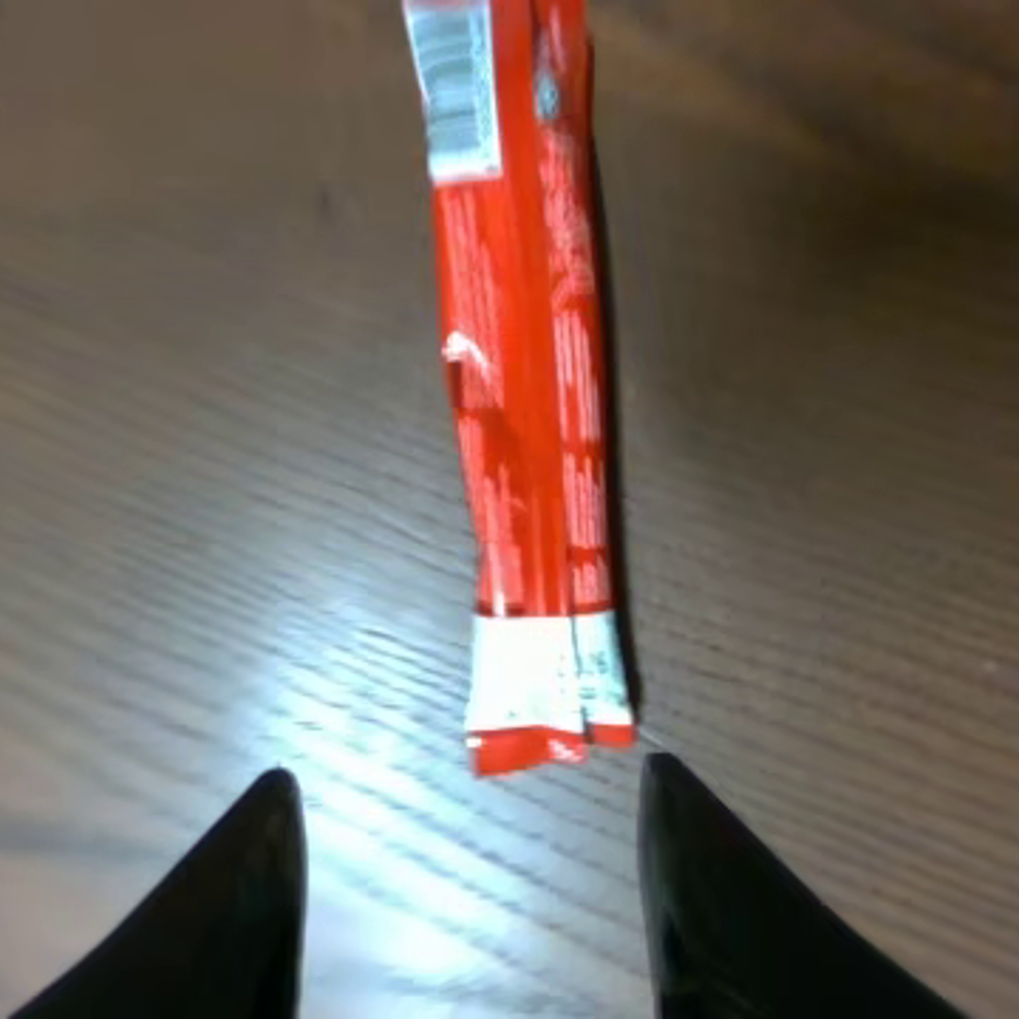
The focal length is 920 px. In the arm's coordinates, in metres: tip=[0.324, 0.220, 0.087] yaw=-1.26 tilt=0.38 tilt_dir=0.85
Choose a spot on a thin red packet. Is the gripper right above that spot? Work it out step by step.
Thin red packet: at (499, 46)
Spot straight below the gripper: (540, 639)
Offset right in the image ≈ -0.009 m
Offset up in the image ≈ 0.111 m
Image right, in the arm's axes = (cos(yaw), sin(yaw)) = (cos(-1.26), sin(-1.26)) = (0.306, -0.952)
Image up, in the arm's axes = (-sin(yaw), cos(yaw)) = (0.952, 0.306)
Move = offset right × image right + offset up × image up = -0.009 × (0.306, -0.952) + 0.111 × (0.952, 0.306) = (0.103, 0.043) m
Goal = tip + move = (0.324, 0.220) + (0.103, 0.043) = (0.427, 0.263) m
Length of the move = √(0.103² + 0.043²) = 0.112 m
Lined up (within 0.02 m)? 0.112 ≥ 0.02, so no
